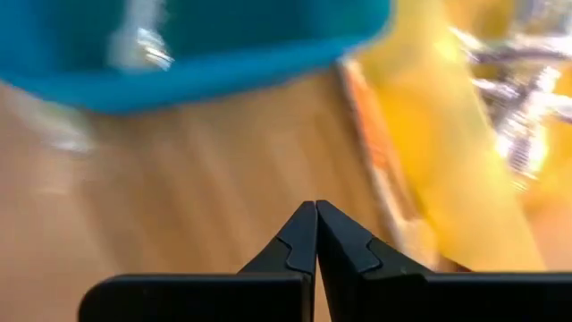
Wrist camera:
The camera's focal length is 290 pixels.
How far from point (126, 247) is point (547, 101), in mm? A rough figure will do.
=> 273
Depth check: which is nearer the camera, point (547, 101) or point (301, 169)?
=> point (301, 169)
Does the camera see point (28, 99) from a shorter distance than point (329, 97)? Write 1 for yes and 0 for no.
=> 1
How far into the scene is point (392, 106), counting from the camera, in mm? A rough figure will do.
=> 159
